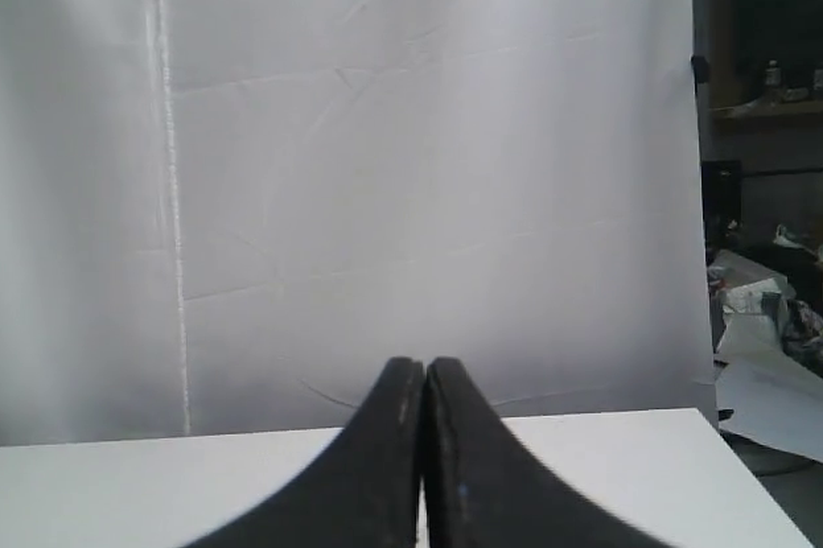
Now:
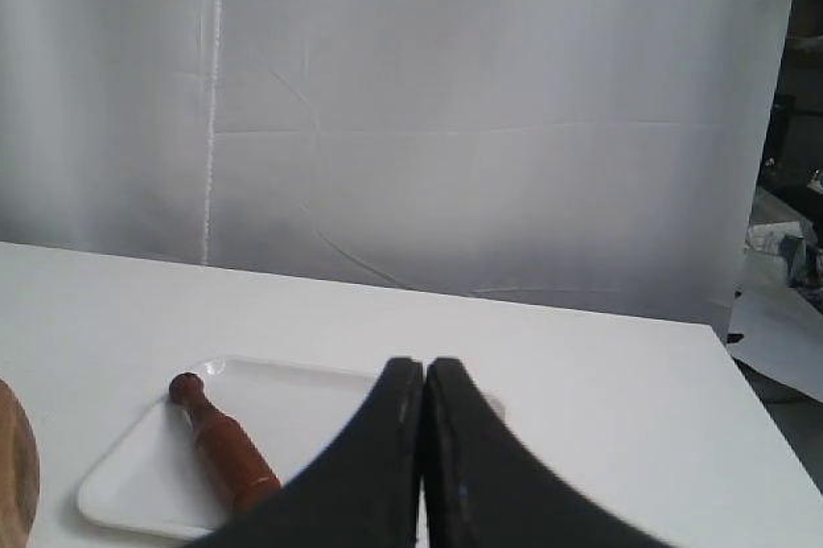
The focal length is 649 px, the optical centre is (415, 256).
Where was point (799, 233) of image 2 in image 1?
[776, 289]
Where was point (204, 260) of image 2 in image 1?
[186, 431]
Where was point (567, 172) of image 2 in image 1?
[526, 281]
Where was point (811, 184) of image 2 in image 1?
[777, 239]
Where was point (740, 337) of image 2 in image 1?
[731, 412]
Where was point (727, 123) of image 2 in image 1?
[662, 212]
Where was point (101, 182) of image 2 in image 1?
[76, 370]
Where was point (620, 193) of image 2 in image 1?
[580, 292]
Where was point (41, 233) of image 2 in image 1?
[21, 431]
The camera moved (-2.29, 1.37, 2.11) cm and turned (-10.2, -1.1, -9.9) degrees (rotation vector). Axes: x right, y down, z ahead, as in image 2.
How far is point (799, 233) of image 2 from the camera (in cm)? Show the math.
Match in image 1: (776, 289)
Lens distortion: small
With the camera's turn undone = (776, 289) rotated by (10.2, 1.1, 9.9) degrees = (791, 237)
Disparity in x = 791 - 799 = -8 px, too small to triangulate
Depth ≈ 324.3 cm
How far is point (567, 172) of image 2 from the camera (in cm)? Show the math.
Match in image 1: (526, 281)
Lens distortion: small
With the camera's turn undone = (526, 281) rotated by (10.2, 1.1, 9.9) degrees = (544, 185)
Disparity in x = 544 - 567 = -23 px
Pixels from centre = 544 - 415 = 129 px
Depth = (focal length · move right - pixels from centre · move ahead) / disparity = (649 · (-2.29) - 129 · 2.11) / (-23) = (-1486.21 - 272.19) / (-23) = -1758.4 / (-23) = 76.5 cm
